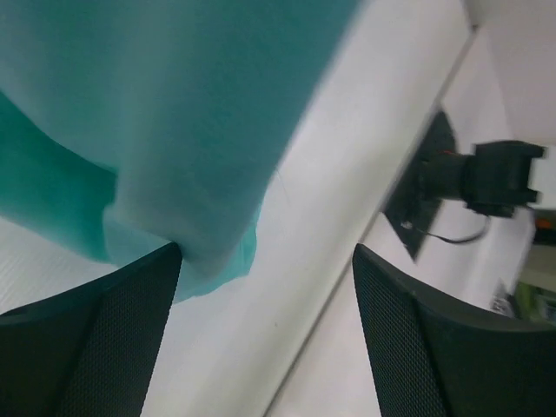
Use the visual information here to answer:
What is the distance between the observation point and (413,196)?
18.73 inches

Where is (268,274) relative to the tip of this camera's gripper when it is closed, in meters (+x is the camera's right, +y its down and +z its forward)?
(-0.004, 0.044, 0.183)

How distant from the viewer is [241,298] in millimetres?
314

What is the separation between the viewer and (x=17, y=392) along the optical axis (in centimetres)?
6.2

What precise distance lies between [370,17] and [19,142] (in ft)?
1.196

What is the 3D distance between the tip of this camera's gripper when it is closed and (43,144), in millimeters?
152

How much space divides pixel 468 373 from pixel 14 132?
0.236m

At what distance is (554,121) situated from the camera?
63.1 centimetres

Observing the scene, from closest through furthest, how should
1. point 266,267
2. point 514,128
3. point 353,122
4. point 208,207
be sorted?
point 208,207 → point 266,267 → point 353,122 → point 514,128

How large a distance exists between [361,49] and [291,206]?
7.79 inches

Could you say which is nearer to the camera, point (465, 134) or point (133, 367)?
point (133, 367)

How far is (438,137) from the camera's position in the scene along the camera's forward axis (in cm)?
50.5

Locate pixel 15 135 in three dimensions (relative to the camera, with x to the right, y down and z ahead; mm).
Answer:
(-148, -43, 190)

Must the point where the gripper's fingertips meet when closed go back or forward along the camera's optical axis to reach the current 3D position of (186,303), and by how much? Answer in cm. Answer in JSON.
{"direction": "forward", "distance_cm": 12.9}

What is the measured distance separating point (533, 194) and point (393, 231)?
161 millimetres

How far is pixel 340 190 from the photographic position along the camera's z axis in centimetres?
38.6

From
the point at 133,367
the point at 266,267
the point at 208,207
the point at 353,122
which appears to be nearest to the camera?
the point at 133,367

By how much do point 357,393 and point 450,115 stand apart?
42.9 centimetres

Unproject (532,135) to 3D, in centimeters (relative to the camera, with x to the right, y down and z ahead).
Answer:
(51.1, -15.2, 67.9)

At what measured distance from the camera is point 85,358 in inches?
3.12

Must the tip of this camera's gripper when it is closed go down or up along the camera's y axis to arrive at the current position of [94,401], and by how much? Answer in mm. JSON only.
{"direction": "down", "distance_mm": 31}

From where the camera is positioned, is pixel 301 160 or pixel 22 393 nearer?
pixel 22 393

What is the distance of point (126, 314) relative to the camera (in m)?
0.100

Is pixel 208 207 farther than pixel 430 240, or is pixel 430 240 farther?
pixel 430 240

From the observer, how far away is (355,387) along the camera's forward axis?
17.35 inches

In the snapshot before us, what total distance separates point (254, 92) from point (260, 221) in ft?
0.740

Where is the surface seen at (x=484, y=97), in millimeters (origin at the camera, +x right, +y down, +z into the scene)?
(363, -201, 594)
